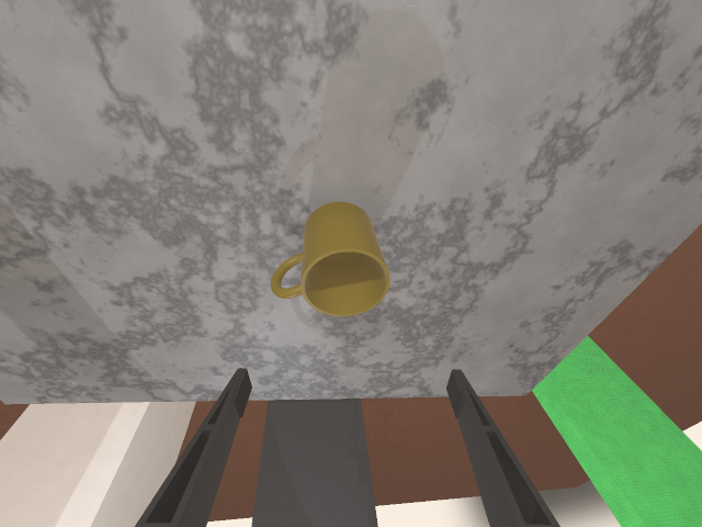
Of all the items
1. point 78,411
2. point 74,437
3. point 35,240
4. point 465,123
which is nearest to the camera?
point 465,123

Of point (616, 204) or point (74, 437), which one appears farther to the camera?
point (74, 437)

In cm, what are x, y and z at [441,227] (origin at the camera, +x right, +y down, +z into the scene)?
(10.2, -4.0, 31.0)

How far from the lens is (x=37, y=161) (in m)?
0.229

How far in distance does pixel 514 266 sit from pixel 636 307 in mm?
2018

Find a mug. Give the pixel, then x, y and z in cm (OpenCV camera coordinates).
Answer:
[338,272], at (-1.4, 1.0, 30.1)

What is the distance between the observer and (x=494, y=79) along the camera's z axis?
9.01 inches

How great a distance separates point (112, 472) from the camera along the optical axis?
802mm

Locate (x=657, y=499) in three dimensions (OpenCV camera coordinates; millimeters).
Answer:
(1179, 905, 1060)

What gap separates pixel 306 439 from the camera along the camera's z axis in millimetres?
1292

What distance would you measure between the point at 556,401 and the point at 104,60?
1.830 meters

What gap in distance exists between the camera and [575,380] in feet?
4.798

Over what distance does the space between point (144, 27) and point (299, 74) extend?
10.6 cm

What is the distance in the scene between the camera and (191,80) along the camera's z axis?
20.8cm

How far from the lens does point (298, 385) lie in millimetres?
469

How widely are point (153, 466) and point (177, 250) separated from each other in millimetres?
1203

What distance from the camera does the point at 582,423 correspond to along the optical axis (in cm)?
126.6

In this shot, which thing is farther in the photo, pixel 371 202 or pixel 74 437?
pixel 74 437
